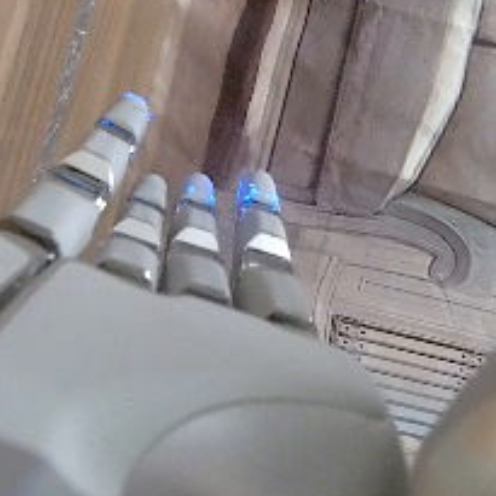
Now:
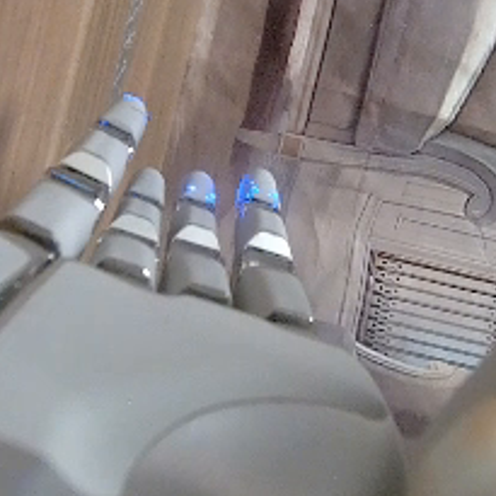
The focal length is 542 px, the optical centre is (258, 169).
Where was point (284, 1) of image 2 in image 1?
[243, 55]
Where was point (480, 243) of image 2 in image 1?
[444, 306]
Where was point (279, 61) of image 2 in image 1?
[237, 117]
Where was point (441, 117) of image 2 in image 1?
[403, 177]
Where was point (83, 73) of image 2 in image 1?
[1, 133]
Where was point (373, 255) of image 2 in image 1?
[336, 320]
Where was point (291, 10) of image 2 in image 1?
[250, 65]
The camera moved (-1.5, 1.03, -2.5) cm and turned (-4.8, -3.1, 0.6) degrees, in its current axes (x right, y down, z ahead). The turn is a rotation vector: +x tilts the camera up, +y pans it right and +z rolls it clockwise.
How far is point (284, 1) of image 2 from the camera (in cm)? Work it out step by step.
Match in image 1: (243, 55)
Lens distortion: small, but non-square pixels can throw off triangulation
Estimated depth ~ 57.3 cm
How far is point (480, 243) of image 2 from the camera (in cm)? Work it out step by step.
Match in image 1: (444, 306)
Lens distortion: small, but non-square pixels can throw off triangulation
Estimated depth ~ 62.7 cm
